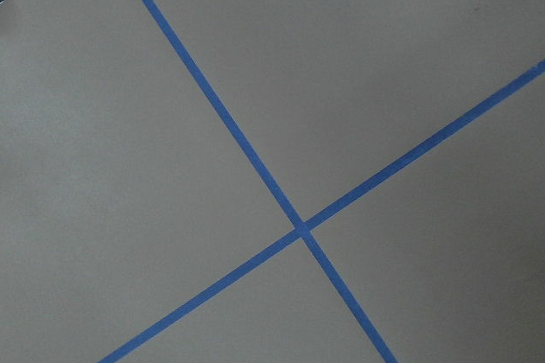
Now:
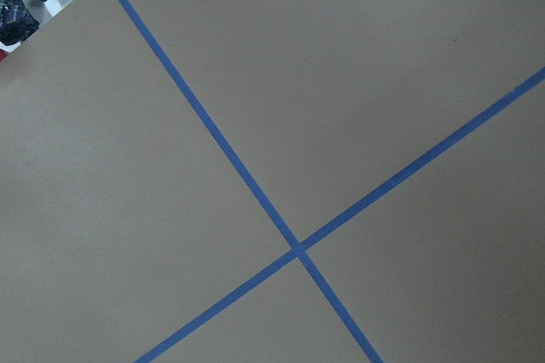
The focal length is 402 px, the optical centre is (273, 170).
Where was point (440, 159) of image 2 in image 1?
[456, 137]
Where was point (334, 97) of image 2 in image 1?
[346, 67]
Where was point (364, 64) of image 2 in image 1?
[378, 32]
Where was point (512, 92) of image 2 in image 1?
[536, 67]
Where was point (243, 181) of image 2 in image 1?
[244, 156]
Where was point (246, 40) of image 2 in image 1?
[252, 2]
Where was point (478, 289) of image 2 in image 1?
[490, 275]
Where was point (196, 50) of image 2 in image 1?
[197, 12]
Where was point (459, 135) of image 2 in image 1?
[477, 111]
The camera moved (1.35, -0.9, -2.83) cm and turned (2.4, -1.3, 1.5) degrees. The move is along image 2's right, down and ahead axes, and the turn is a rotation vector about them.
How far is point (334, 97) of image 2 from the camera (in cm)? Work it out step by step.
Match in image 1: (346, 67)
Lens distortion: small
Corrected for the turn = (346, 67) rotated by (-2.4, 1.3, -1.5) degrees = (352, 82)
Shift in x = 352 − 334 = 18 px
Pixels from centre = 352 − 273 = 79 px
Depth = (focal length × move right − pixels from centre × move ahead) ÷ shift = (402 × 1.35 − 79 × (-2.83)) ÷ 18 = (542.7 − (-223.57)) ÷ 18 = 766.27 ÷ 18 = 42.6 cm
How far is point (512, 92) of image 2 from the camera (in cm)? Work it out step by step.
Match in image 1: (536, 67)
Lens distortion: small
Corrected for the turn = (536, 67) rotated by (-2.4, 1.3, -1.5) degrees = (544, 76)
Shift in x = 544 − 512 = 32 px
Pixels from centre = 544 − 273 = 271 px
Depth = (focal length × move right − pixels from centre × move ahead) ÷ shift = (402 × 1.35 − 271 × (-2.83)) ÷ 32 = (542.7 − (-766.93)) ÷ 32 = 1309.63 ÷ 32 = 40.9 cm
